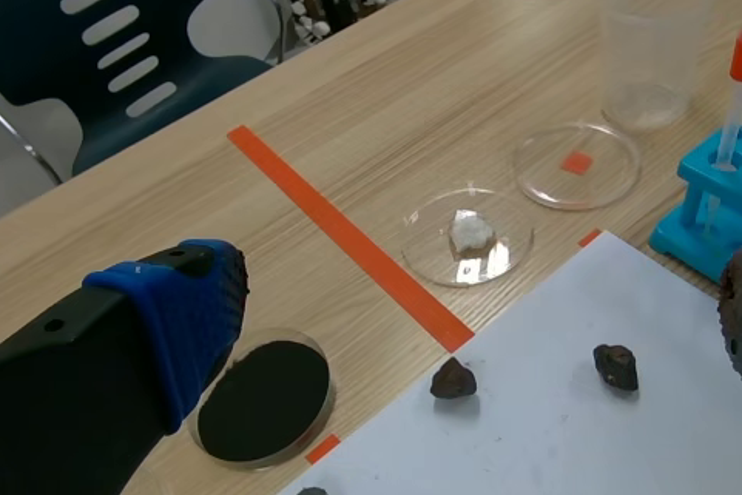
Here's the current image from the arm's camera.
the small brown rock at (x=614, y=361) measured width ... 2.0 cm
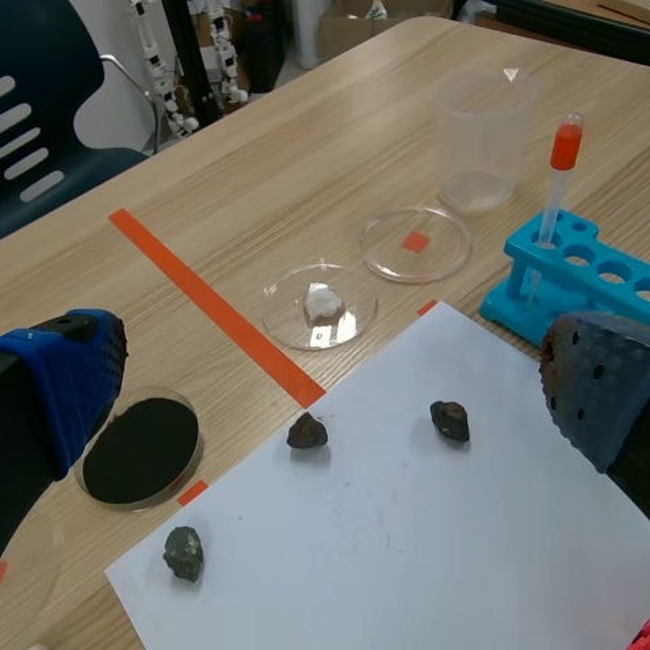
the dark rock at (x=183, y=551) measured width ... 2.1 cm
